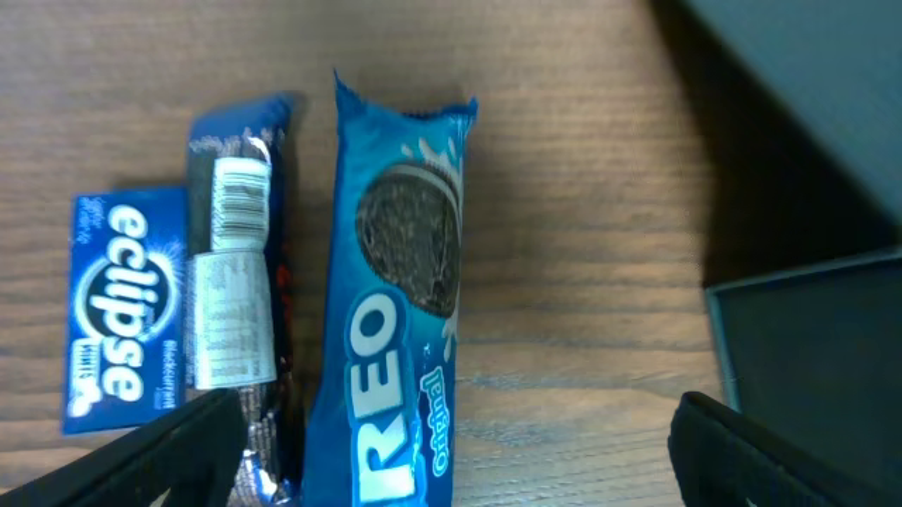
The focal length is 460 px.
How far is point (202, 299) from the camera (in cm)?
14.1
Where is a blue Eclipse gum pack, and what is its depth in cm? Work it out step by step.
Pixel: (127, 241)
Opposite edges: (122, 428), (125, 192)
Size in pixels = sqrt((125 - 122)^2 + (428 - 192)^2) = 236 px
True size: about 7.5 cm
Distance = focal length * true size / size in pixels = 460 * 7.5 / 236 = 14.6 cm
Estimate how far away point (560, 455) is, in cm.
16.5
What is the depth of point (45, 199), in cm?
16.9
